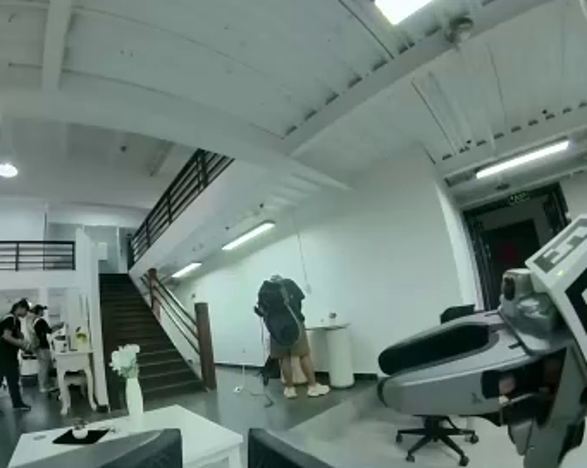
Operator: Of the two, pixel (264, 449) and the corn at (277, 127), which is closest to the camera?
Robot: The camera can't see the corn from here.
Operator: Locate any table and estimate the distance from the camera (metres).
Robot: (207, 444), 0.65m
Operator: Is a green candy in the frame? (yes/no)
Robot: no
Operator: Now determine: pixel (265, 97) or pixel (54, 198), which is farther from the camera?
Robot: I'd go with pixel (54, 198).
